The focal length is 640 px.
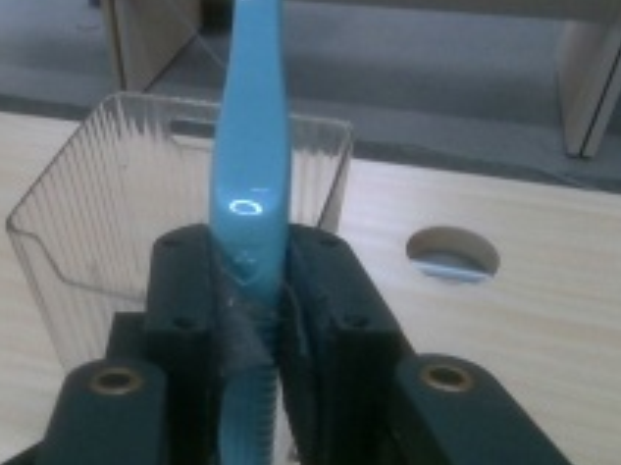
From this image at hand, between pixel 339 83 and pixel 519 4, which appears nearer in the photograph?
pixel 519 4

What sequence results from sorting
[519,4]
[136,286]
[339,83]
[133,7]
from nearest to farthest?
[136,286], [519,4], [133,7], [339,83]

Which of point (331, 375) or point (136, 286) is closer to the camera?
point (331, 375)

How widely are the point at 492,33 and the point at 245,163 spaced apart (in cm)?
244.1

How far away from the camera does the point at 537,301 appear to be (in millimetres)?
358

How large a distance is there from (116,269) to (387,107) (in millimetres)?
1717

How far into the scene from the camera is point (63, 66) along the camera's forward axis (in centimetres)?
207.5

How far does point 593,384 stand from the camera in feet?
1.049

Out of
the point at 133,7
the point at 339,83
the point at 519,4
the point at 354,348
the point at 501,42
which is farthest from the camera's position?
the point at 501,42

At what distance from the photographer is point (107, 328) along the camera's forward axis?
23.4 cm

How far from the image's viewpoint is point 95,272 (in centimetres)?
29.0

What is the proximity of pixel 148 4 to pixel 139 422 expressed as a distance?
194.3cm

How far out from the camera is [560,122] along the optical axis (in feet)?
6.283

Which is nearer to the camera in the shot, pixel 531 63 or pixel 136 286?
pixel 136 286

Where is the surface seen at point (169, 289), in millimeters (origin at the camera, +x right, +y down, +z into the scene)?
(-18, 7, 81)

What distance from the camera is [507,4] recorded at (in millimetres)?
1547

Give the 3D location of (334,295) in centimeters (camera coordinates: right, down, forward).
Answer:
(0.3, 0.8, 8.3)

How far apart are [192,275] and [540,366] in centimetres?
27.4

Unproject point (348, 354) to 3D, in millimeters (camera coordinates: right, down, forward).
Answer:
(4, 14, 76)

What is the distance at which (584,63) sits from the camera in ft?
5.860

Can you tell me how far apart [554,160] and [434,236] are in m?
1.490

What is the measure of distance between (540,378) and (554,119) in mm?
1739

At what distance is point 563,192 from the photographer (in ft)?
1.428
